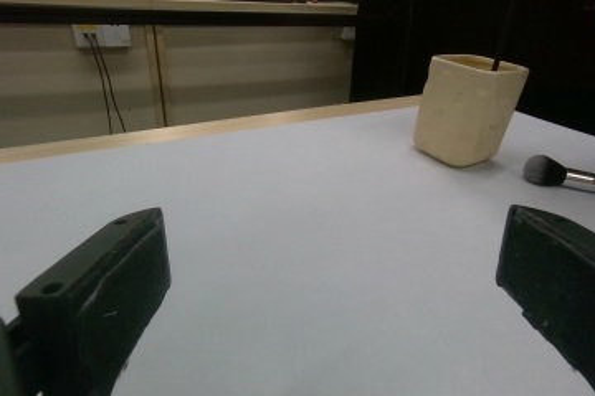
**Question:** After a horizontal flip of this frame, like a selfie preview, where would the cup appear: right or left?
1) left
2) right
**Answer:** 1) left

**Question:** Moving the cup away from the photo's centre by pushing: which side is the pusher on, right or left?
1) left
2) right
**Answer:** 1) left

